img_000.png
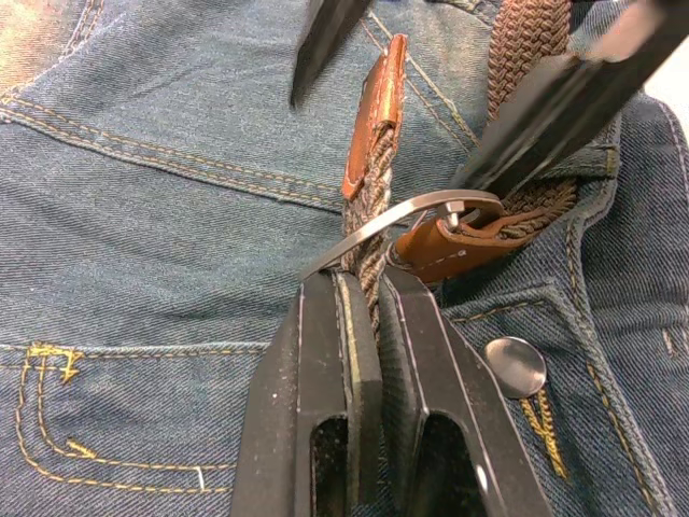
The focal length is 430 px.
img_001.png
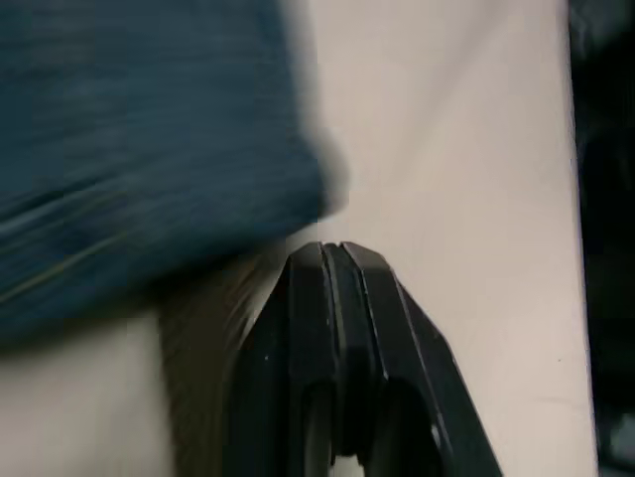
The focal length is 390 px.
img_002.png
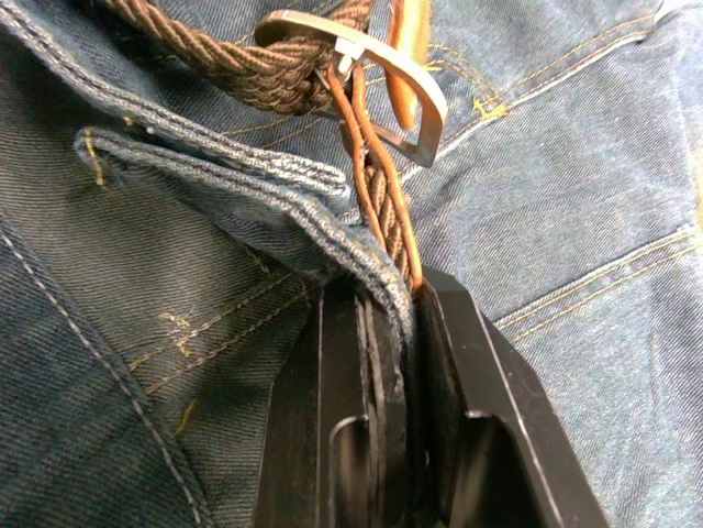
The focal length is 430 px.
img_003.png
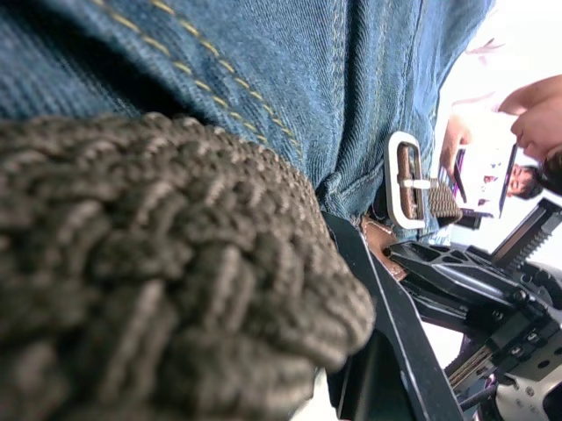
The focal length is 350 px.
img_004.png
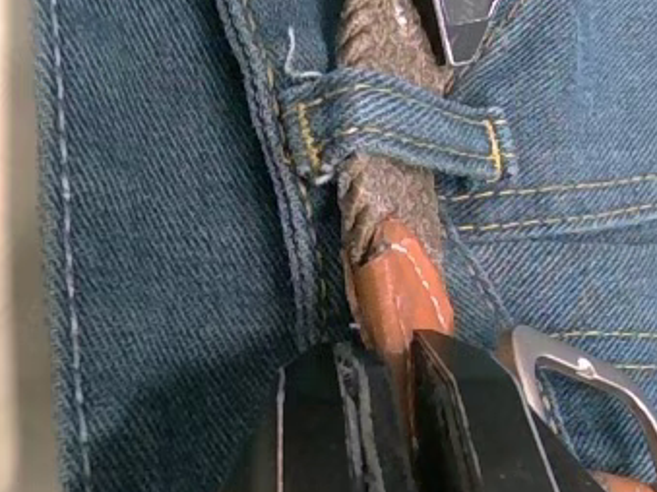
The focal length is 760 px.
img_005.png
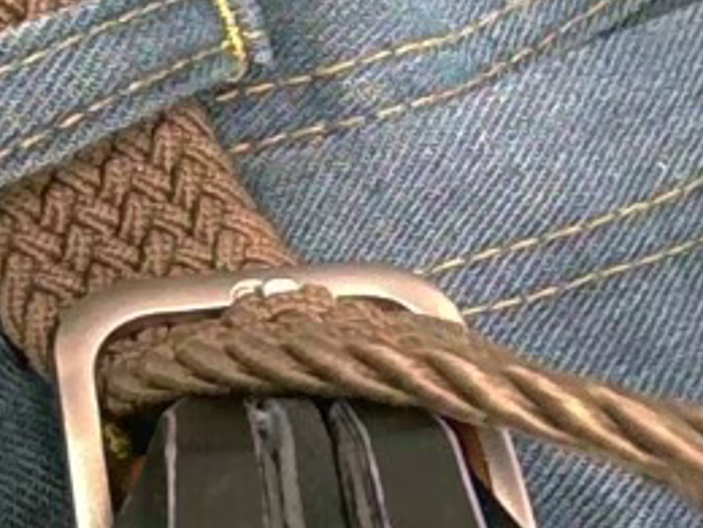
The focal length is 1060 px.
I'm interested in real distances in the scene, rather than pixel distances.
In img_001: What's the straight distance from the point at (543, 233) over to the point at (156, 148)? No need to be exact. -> 13 centimetres
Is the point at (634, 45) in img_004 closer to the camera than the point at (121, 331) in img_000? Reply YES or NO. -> NO
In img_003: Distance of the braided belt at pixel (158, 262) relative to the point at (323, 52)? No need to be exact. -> 8 centimetres
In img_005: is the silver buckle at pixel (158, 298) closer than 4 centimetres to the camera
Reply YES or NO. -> NO
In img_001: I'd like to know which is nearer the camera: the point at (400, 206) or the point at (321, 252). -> the point at (321, 252)
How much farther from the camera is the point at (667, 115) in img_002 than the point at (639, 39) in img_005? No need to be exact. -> 9 centimetres
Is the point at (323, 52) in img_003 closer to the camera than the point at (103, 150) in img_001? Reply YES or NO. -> NO
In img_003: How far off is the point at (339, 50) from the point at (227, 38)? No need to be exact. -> 4 centimetres
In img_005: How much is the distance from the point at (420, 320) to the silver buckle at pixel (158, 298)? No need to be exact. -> 2 centimetres
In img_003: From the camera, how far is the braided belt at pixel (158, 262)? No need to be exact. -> 5 centimetres
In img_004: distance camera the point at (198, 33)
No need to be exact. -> 11 centimetres
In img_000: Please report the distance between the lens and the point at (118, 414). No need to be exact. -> 12 centimetres
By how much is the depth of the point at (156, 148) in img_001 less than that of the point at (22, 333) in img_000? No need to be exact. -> 6 centimetres
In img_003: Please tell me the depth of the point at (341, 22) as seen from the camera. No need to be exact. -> 10 centimetres
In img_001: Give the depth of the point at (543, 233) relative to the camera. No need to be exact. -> 14 centimetres
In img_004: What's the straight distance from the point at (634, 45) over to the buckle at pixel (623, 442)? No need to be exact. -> 8 centimetres
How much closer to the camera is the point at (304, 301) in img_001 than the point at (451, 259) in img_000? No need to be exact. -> 3 centimetres
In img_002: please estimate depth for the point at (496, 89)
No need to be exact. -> 18 centimetres
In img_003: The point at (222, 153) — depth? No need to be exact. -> 6 centimetres
